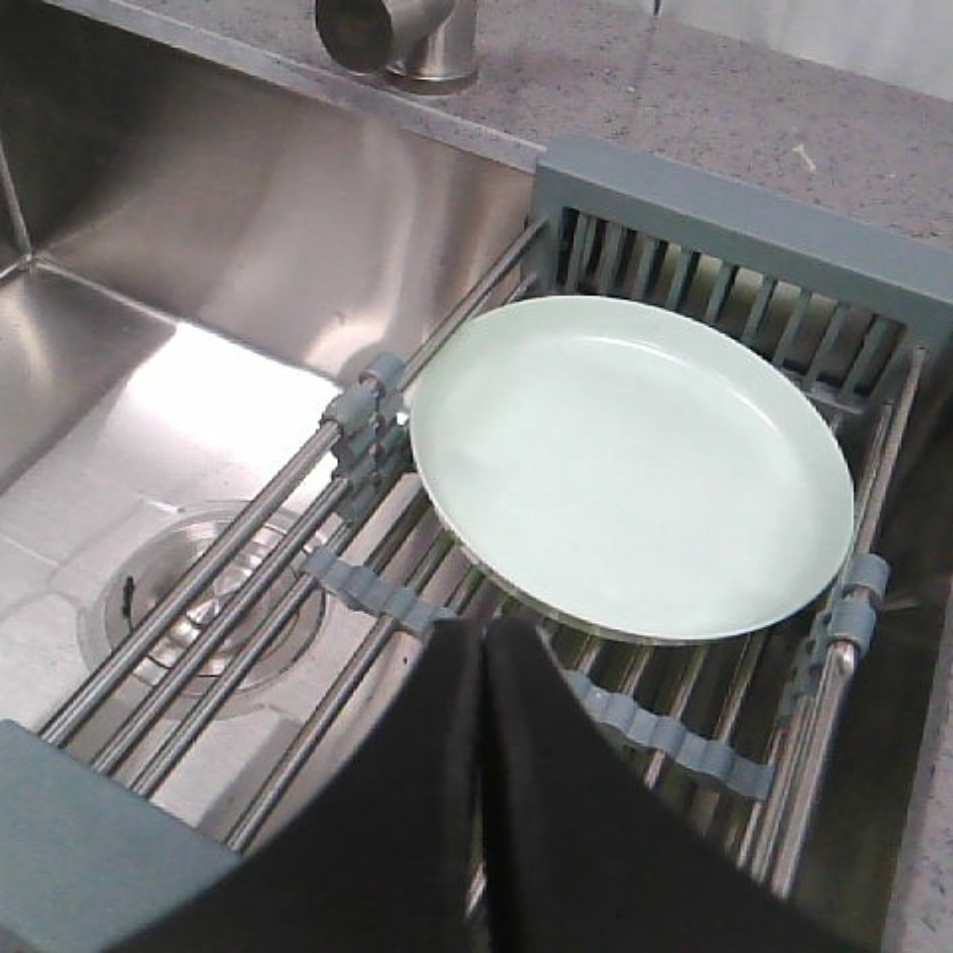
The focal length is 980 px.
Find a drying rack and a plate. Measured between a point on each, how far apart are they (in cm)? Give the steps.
Drying rack: pixel (852, 306), depth ≈ 41.3 cm
Plate: pixel (632, 471), depth ≈ 38.9 cm
Difference in the image plane ≈ 11.8 cm
Depth difference = 41.3 − 38.9 = 2.4 cm
Total distance = √(difference in the image plane² + depth difference²) = √(11.8² + 2.4²) = 12.0 cm
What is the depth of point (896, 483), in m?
0.400
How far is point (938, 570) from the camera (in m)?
0.328
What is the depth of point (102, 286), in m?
0.669
